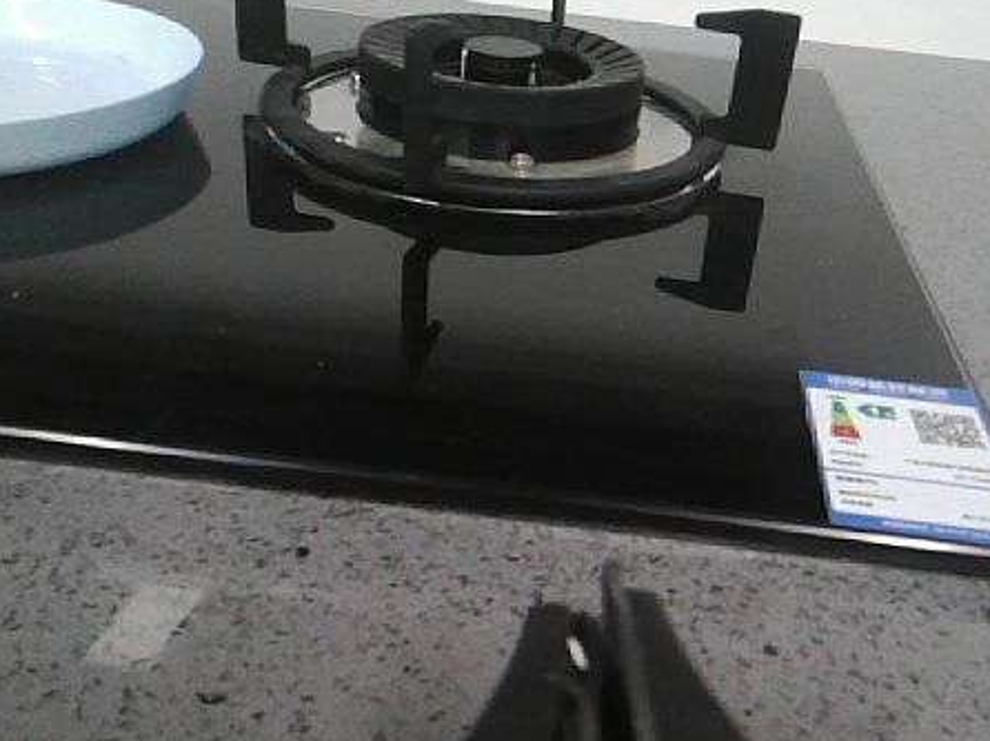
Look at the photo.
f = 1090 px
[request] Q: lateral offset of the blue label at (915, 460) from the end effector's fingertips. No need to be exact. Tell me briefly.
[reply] Probably 7 centimeters right.
